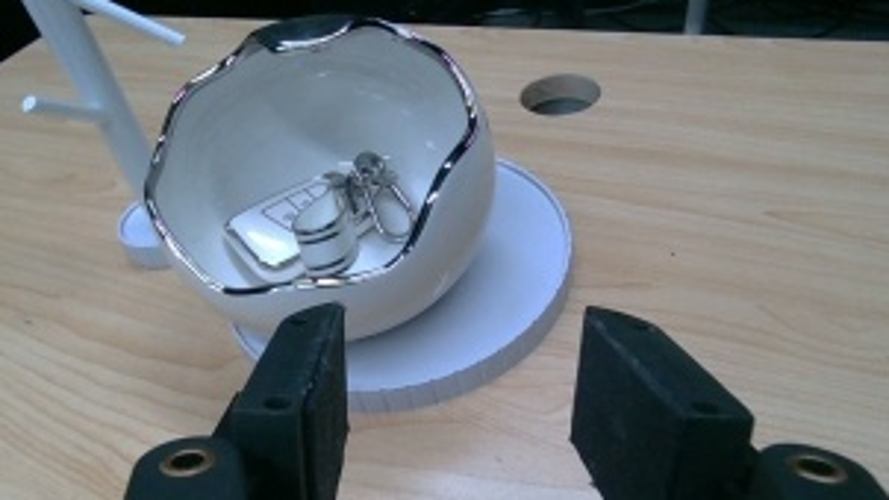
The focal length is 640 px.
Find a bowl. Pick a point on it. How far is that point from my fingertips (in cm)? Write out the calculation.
Where the fingertips would meet: at (461, 372), depth ≈ 11.2 cm
Bowl: at (337, 154), depth ≈ 31.2 cm
Forward = object depth - fingertip depth = 31.2 - 11.2 = 20.0 cm
Right of the fingertips ≈ -4.5 cm
Down from the fingertips ≈ -9.5 cm
Total distance = √(forward² + right² + down²) = √(20.0² + (-4.5)² + (-9.5)²) = 22.6 cm
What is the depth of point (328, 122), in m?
0.303
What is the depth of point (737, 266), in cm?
28.3
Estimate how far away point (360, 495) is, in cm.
24.2
